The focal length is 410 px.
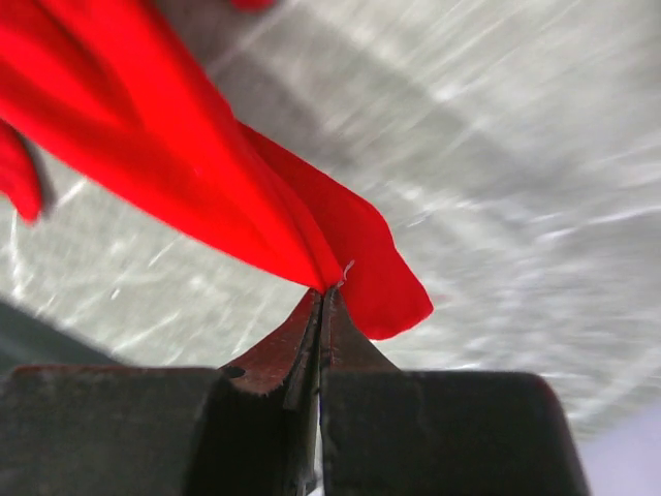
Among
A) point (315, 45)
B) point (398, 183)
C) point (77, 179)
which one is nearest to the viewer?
point (315, 45)

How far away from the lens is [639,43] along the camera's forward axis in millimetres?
217

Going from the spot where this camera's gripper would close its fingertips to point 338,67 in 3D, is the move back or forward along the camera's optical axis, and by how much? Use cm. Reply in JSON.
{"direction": "forward", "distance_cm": 9.1}

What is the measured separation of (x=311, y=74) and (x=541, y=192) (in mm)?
164

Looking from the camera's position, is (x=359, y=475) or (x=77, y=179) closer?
(x=359, y=475)

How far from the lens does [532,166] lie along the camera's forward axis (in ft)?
0.835

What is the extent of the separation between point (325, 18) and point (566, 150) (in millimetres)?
164

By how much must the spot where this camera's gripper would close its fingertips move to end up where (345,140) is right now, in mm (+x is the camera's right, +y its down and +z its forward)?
(10, -86, 111)

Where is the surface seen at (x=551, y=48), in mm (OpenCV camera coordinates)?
(118, -110, 223)

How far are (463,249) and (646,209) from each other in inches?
4.59

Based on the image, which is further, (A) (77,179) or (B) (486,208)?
(A) (77,179)

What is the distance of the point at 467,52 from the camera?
0.749ft

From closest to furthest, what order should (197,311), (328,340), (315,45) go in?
(328,340), (315,45), (197,311)

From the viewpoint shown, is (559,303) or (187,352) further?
(187,352)

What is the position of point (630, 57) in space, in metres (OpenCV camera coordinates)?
(0.160, -0.103, 0.220)

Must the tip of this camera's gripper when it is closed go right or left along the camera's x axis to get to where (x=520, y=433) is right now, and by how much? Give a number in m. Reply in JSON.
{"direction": "right", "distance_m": 0.019}

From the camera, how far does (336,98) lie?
0.816 feet

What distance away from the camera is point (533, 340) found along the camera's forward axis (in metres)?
0.318

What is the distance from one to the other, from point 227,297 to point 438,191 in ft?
0.611

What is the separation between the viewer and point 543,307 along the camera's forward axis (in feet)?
0.994

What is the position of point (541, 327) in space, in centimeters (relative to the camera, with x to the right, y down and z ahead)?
(15.7, 6.2, 31.2)

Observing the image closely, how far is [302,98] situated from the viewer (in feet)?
0.824

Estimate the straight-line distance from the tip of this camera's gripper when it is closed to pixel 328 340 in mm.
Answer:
56

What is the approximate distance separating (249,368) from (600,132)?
10.06 inches

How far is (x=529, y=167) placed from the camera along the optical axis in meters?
0.255

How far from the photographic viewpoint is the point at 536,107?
23.8 cm

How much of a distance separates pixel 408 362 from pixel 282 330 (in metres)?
0.264
